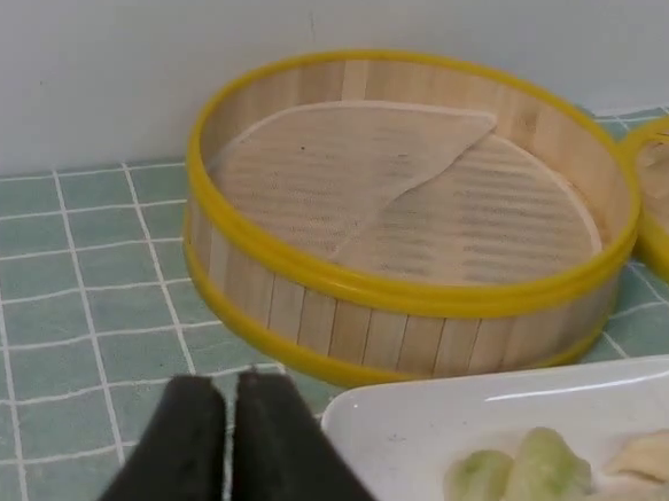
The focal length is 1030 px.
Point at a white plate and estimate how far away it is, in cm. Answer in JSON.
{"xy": [402, 428], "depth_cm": 51.0}
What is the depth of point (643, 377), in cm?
54.0
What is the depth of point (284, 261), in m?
0.525
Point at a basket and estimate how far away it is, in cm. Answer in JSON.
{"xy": [412, 212], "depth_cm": 63.2}
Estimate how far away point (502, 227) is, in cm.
62.6
